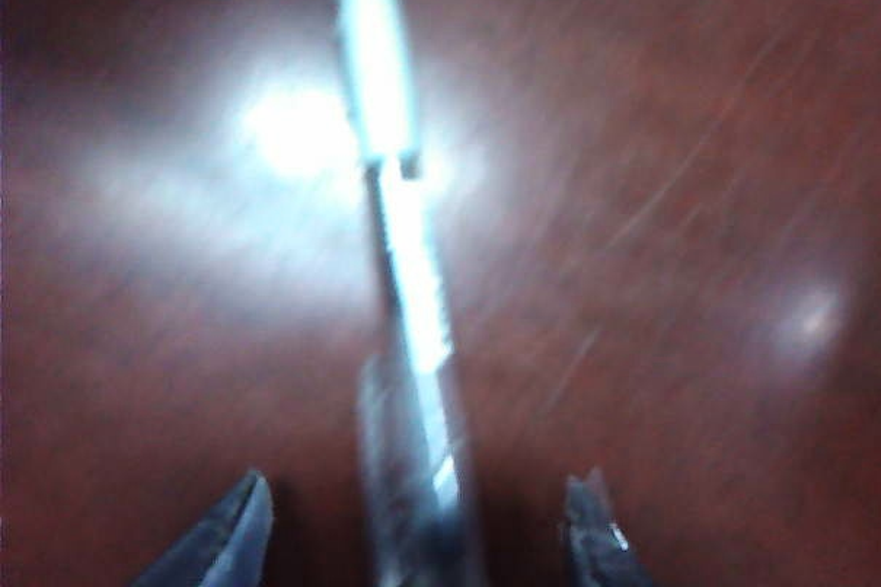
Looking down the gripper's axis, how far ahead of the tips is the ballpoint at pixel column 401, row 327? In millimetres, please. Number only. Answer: 27
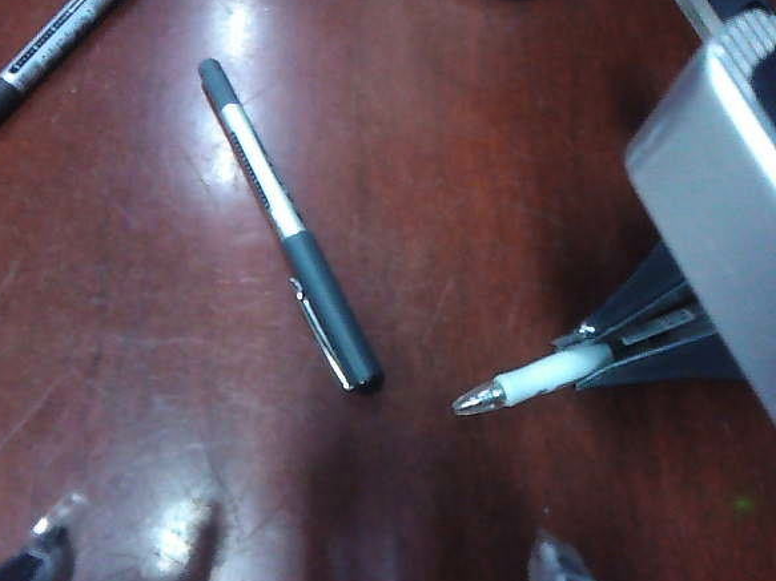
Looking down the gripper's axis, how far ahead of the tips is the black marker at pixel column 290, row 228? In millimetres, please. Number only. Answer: 132
